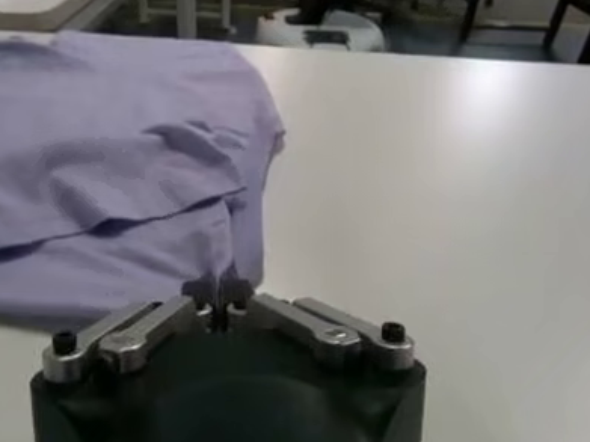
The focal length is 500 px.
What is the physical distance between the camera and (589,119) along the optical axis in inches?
16.10

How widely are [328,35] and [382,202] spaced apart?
6.411 ft

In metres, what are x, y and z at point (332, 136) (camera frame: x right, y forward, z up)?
(0.025, 0.357, 0.059)

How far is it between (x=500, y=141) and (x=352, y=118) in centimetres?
10.3

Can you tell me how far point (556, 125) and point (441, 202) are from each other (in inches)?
6.02

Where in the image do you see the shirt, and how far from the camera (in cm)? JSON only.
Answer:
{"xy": [0, 141], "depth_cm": 31.4}

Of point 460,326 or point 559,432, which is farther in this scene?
point 460,326

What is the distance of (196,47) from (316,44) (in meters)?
1.660

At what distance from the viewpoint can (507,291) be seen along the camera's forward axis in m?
0.253

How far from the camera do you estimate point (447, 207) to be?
0.301 m

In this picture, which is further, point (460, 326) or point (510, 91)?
point (510, 91)

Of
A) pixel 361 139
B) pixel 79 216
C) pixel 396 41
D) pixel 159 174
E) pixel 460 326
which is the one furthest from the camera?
pixel 396 41

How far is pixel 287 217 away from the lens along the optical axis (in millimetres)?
280

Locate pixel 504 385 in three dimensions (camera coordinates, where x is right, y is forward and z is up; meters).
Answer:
(0.082, 0.211, -0.065)

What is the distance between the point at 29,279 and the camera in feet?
0.736

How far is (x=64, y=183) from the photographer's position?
0.929 ft

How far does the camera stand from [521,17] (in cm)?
321.4

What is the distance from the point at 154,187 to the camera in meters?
0.290
